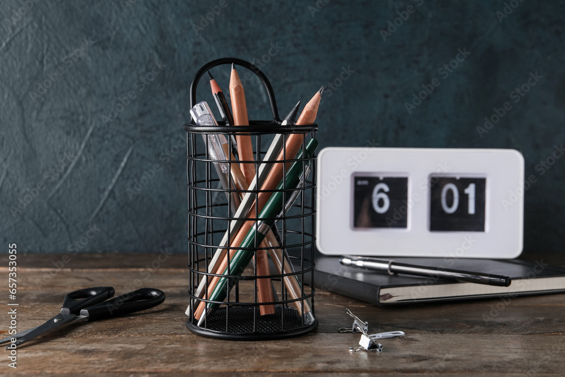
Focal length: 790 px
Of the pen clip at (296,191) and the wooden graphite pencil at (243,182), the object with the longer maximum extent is the wooden graphite pencil.
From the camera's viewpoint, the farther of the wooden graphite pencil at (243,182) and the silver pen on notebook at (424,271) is the silver pen on notebook.
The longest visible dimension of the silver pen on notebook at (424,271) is 0.13 m.
